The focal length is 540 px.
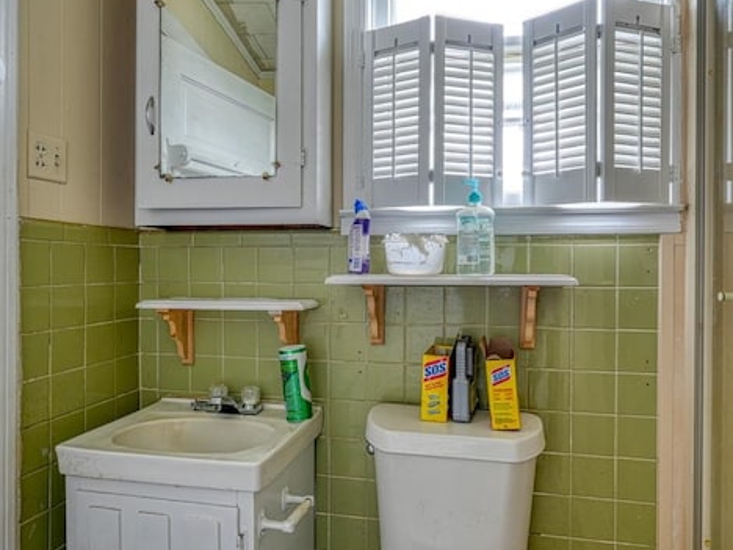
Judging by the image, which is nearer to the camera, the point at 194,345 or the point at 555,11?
the point at 555,11

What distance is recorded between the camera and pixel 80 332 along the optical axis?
4.54 ft

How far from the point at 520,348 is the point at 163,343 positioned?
103 centimetres

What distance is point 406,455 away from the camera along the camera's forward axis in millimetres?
1227

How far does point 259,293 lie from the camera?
155cm

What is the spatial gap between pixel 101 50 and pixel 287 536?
52.4 inches

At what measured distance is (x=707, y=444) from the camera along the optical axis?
4.07ft

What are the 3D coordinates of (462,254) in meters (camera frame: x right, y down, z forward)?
(0.24, -0.05, 1.31)

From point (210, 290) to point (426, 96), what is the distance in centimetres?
82

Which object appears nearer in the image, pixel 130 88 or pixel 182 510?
pixel 182 510

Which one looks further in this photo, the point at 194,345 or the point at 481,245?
the point at 194,345

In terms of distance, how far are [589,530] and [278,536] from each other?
0.79 meters

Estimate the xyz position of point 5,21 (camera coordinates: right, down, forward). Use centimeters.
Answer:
(-75, -53, 114)

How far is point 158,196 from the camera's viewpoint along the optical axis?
4.68 ft

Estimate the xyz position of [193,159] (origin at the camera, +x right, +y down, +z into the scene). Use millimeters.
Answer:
(-453, -304, 1422)

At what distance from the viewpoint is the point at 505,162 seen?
1.42 meters

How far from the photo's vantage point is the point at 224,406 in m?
1.47

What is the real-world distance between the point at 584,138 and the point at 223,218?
0.94 metres

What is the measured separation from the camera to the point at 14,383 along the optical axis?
1180 mm

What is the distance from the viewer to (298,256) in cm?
152

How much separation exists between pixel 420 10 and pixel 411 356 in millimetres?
988
